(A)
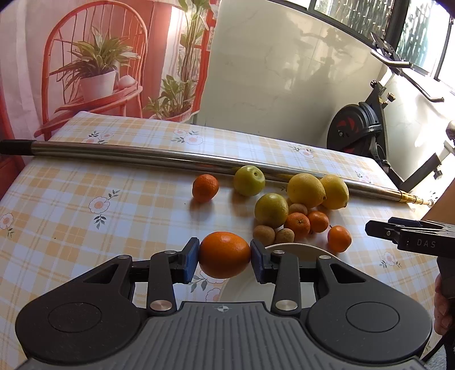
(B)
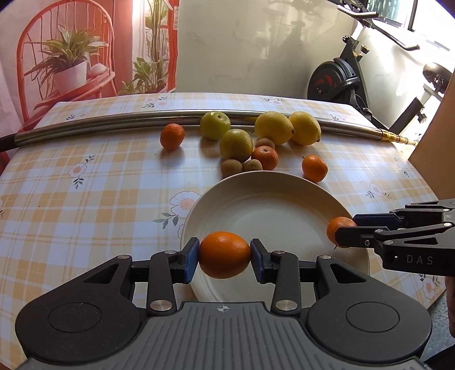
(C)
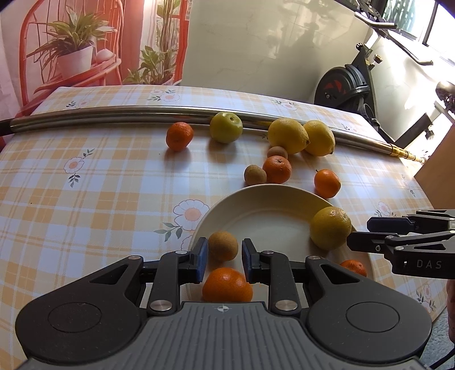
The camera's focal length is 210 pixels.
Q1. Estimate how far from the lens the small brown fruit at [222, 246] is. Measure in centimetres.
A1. 17.6

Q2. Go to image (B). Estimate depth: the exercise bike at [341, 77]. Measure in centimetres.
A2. 99.3

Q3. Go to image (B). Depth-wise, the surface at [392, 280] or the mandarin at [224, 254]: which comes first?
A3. mandarin at [224, 254]

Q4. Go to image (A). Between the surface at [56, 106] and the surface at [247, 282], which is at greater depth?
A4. surface at [56, 106]

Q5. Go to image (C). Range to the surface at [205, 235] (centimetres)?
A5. 18.6

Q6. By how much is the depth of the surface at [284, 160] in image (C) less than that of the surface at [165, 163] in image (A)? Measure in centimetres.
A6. 6.8

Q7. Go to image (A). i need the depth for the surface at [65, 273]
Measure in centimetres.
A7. 17.9

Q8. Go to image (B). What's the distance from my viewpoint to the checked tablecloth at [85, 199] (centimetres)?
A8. 22.9

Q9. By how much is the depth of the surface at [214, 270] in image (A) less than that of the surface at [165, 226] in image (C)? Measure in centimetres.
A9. 8.2

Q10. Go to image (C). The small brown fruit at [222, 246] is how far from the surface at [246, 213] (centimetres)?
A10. 5.8

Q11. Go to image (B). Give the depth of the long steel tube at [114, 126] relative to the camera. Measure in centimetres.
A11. 31.7

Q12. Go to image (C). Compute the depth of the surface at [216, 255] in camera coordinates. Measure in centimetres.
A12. 18.1

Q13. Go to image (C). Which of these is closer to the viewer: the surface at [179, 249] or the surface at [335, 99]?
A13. surface at [179, 249]

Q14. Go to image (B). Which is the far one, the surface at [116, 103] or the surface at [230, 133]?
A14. surface at [116, 103]

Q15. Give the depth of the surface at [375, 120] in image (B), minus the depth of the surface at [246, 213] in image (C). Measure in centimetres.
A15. 59.9

